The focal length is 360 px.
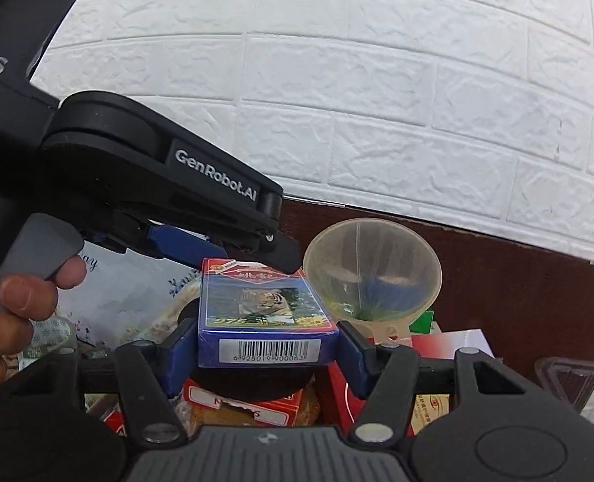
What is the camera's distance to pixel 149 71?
0.366 meters

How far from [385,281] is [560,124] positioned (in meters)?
0.271

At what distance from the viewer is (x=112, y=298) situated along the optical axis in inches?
16.57

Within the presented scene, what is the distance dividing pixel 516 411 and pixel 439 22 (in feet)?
1.200

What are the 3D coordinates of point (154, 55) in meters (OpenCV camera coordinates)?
(-0.164, -0.220, 0.360)

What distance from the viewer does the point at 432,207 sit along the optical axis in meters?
0.349

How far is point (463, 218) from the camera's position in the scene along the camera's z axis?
0.345 metres

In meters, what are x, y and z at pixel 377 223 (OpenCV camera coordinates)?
(0.058, -0.013, 0.257)

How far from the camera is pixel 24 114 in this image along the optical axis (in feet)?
0.273

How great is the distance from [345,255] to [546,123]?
27.1cm

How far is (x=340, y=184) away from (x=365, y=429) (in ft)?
1.043

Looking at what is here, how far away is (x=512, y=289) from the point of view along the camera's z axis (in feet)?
1.014

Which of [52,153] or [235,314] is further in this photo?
[235,314]

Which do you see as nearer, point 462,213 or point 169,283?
point 462,213

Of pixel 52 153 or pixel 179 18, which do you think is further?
pixel 179 18

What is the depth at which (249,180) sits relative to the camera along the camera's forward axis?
0.423 ft

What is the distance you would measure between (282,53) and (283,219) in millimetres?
173

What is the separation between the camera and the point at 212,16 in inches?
13.29

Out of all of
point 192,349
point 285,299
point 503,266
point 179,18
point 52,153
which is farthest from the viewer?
point 179,18

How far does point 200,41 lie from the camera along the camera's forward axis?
0.348 meters

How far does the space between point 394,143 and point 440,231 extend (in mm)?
98

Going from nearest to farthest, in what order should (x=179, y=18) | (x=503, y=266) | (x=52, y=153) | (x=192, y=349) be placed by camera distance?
1. (x=52, y=153)
2. (x=192, y=349)
3. (x=503, y=266)
4. (x=179, y=18)

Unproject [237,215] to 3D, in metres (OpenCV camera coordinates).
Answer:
(-0.021, -0.009, 0.129)
